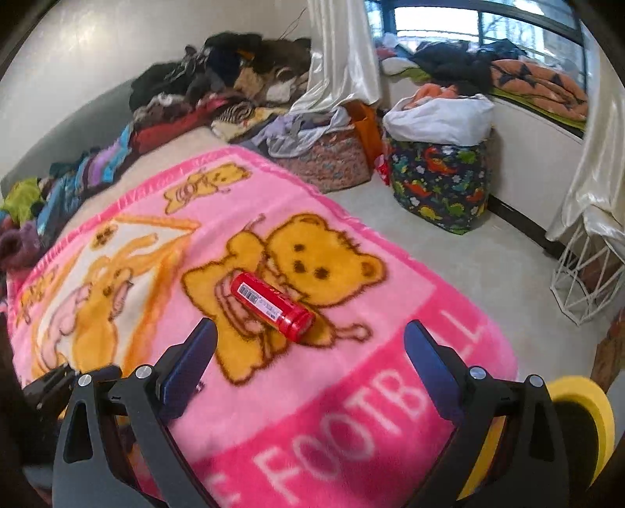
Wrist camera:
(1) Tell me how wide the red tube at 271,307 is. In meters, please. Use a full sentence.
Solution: The real width of the red tube at 271,307 is roughly 0.031 meters.
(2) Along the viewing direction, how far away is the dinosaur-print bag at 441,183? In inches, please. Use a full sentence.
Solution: Seen from the camera, the dinosaur-print bag at 441,183 lies at a depth of 33.7 inches.
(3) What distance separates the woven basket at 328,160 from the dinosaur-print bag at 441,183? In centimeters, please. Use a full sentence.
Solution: The distance separating the woven basket at 328,160 and the dinosaur-print bag at 441,183 is roughly 59.9 centimeters.
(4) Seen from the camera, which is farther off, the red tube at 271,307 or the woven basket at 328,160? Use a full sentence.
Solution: Of the red tube at 271,307 and the woven basket at 328,160, the more remote from the camera is the woven basket.
